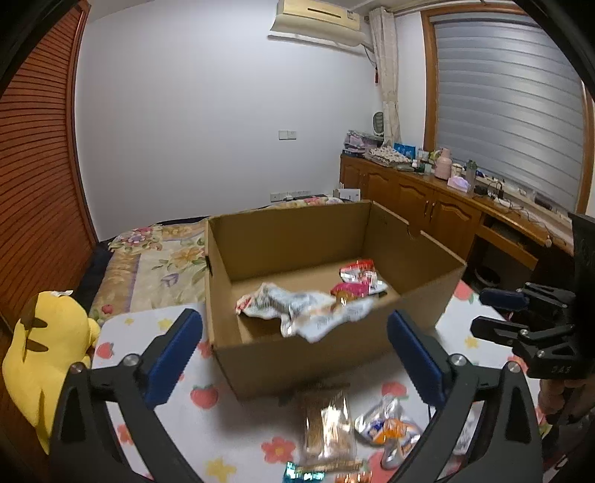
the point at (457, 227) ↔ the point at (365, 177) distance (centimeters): 99.2
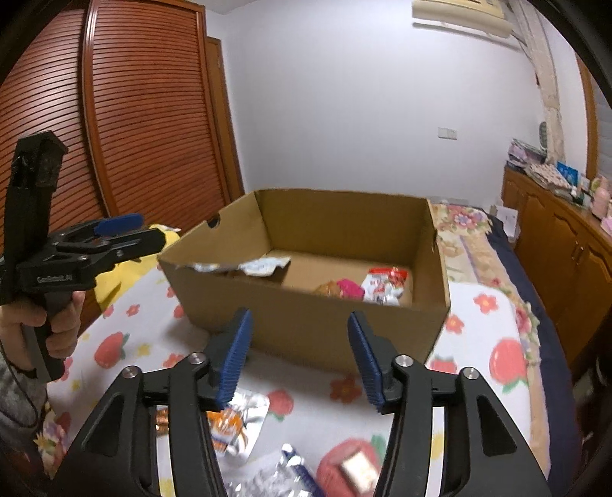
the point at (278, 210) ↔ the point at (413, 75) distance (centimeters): 183.2
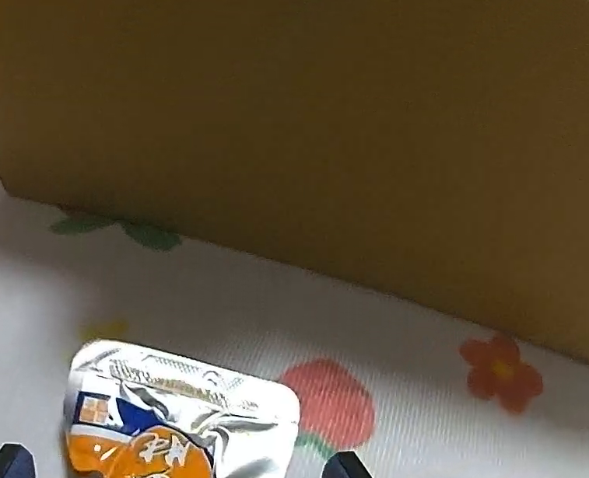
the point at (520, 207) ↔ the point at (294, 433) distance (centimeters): 9.6
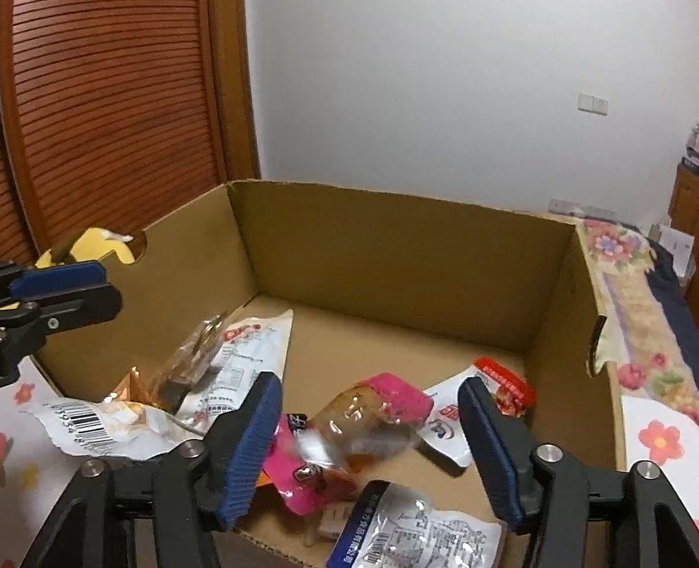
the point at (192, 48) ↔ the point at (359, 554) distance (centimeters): 124.2
